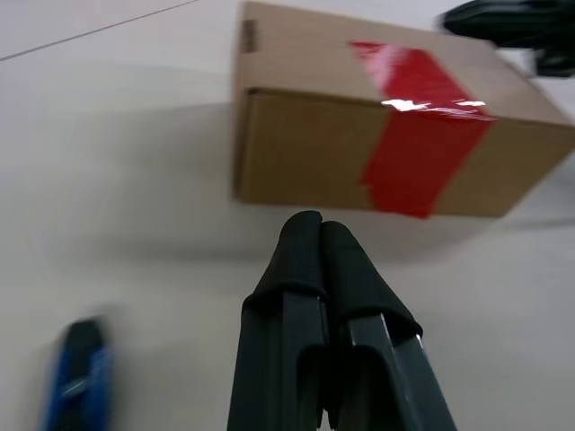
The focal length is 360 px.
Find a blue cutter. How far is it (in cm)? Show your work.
Pixel: (79, 382)
Edge pixels: (56, 374), (110, 374)
Apparent span = 110 − 56 = 54 px
Physical span ≈ 1.5 cm
Distance from the camera = focal length × physical span / apparent span = 360 × 1.5 / 54 = 10.0 cm
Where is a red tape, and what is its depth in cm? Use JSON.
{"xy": [422, 135], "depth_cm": 14.3}
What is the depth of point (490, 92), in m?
0.160
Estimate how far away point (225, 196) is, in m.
0.168
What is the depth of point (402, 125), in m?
0.139
